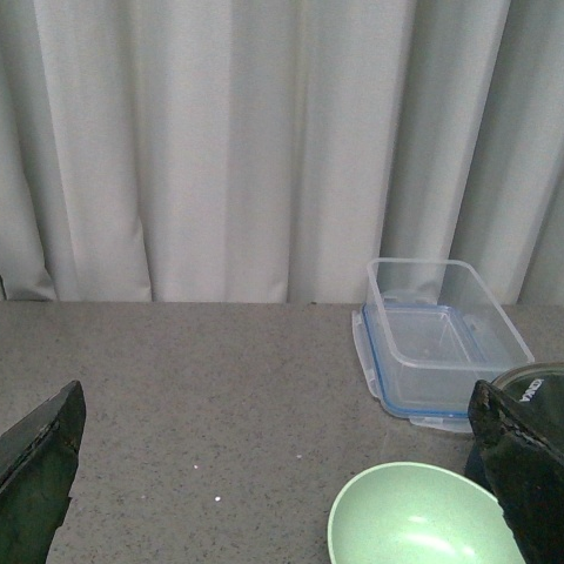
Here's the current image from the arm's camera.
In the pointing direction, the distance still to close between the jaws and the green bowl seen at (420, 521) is 142 mm.
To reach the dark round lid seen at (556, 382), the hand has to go right.
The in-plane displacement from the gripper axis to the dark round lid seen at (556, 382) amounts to 254 mm to the right and 183 mm down.
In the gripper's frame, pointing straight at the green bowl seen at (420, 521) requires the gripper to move down.
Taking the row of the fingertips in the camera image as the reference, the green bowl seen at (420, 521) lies below it.
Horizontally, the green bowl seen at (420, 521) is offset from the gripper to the right.
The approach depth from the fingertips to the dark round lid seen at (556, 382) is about 210 mm.
